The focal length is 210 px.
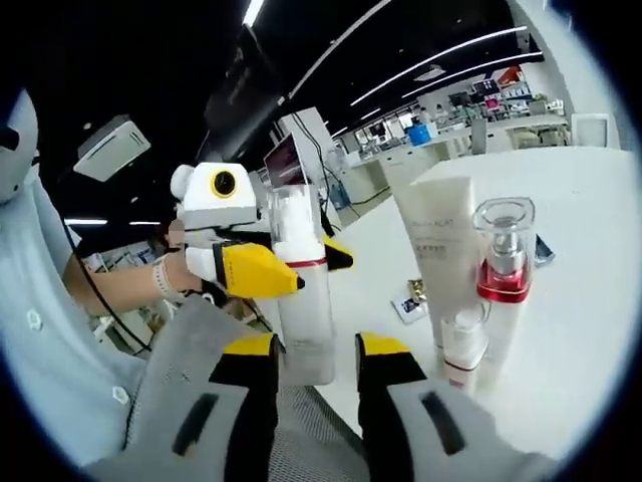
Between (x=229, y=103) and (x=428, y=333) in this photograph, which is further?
(x=229, y=103)

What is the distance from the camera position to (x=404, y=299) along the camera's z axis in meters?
0.288

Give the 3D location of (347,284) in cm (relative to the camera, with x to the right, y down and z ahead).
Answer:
(5.9, 8.8, 40.9)

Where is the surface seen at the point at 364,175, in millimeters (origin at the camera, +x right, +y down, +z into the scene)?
(834, -1151, 3577)

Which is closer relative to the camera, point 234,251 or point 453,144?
point 234,251

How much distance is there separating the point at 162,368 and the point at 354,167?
3712mm

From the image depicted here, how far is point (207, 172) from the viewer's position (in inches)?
6.71

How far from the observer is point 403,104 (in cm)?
440.6

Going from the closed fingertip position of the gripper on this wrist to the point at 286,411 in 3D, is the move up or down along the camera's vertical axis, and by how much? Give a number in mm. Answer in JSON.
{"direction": "down", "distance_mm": 158}

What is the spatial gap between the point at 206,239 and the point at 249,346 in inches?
3.94

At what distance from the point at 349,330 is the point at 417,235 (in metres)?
0.210

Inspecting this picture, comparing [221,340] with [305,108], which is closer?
[221,340]

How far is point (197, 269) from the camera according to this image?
0.131 metres

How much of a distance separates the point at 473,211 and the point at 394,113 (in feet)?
19.173

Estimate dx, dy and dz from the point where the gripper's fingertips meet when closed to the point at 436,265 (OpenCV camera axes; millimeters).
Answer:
(71, -38, 1)

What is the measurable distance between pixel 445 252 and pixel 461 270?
1.7 cm

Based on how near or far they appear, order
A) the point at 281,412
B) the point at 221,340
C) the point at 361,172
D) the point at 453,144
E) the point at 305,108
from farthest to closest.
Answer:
1. the point at 305,108
2. the point at 361,172
3. the point at 453,144
4. the point at 221,340
5. the point at 281,412

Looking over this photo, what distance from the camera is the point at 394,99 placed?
4388 mm

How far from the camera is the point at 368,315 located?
0.300 metres

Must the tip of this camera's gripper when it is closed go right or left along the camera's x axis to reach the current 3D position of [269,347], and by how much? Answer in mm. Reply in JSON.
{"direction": "left", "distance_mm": 34}

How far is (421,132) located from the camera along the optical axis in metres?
2.202

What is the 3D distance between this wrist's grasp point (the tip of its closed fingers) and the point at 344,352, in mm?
162

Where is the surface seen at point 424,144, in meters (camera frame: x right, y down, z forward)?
(1.316, -1.178, 2.168)

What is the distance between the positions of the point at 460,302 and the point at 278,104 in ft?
1.896

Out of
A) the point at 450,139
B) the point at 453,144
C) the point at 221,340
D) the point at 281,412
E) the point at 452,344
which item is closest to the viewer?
the point at 452,344

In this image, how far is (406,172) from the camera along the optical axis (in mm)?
2575

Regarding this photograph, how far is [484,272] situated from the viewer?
96 millimetres
